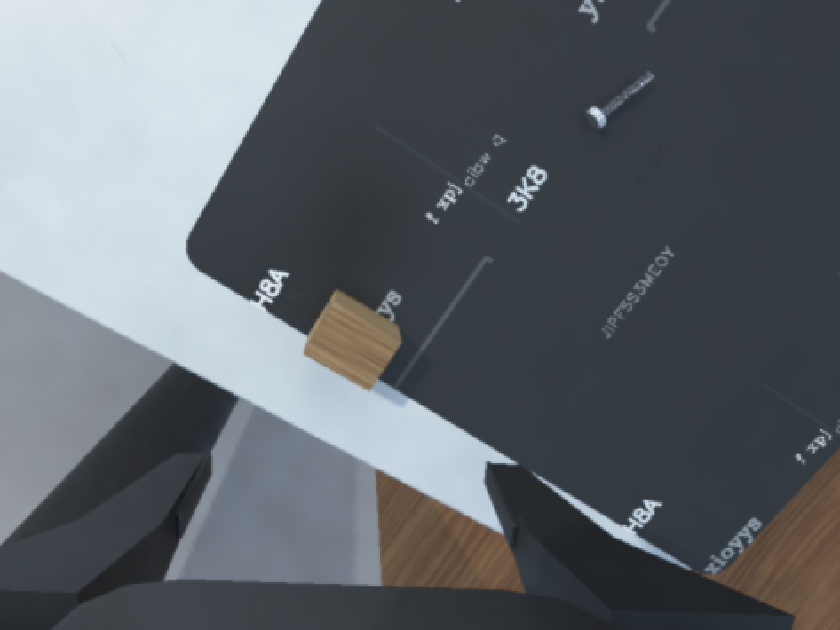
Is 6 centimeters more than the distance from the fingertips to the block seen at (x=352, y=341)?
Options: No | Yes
No
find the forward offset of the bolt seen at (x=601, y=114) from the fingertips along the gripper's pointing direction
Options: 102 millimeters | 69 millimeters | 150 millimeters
150 millimeters
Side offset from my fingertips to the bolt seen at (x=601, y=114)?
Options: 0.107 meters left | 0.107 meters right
0.107 meters right
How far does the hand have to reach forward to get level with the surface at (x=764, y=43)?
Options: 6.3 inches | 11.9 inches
6.3 inches
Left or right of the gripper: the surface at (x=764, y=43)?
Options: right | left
right
